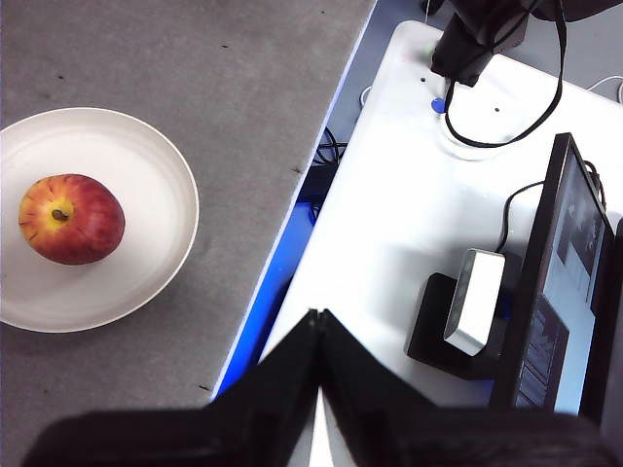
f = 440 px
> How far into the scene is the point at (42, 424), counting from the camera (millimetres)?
340
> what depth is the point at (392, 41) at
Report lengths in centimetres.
53.5
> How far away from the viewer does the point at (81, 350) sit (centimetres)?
36.0
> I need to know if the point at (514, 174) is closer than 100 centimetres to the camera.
Yes
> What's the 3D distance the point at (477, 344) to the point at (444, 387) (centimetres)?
8.4
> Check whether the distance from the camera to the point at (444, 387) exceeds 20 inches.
No
